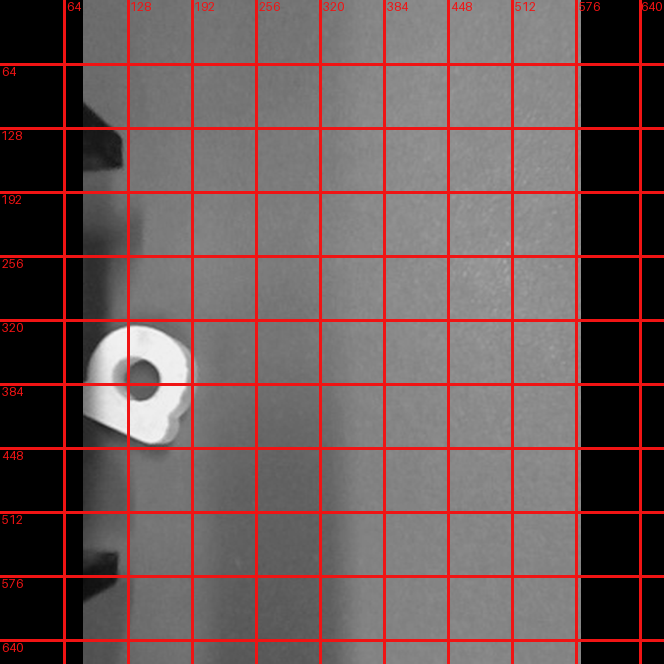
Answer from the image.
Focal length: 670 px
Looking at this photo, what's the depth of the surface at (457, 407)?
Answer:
Somewhere near 15.5 centimeters.
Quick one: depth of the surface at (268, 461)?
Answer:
That's 15.7 centimeters.
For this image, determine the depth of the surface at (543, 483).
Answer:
It's roughly 14.9 centimeters from the lens.
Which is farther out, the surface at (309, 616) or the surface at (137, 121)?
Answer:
That's the surface at (137, 121).
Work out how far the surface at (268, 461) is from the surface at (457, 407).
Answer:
Roughly 4.7 centimeters.
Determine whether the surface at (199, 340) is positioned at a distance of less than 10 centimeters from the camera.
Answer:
no
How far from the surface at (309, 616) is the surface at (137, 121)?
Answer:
That's roughly 13.1 centimeters.
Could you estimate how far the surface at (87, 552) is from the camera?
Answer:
About 14.2 centimeters from the camera.
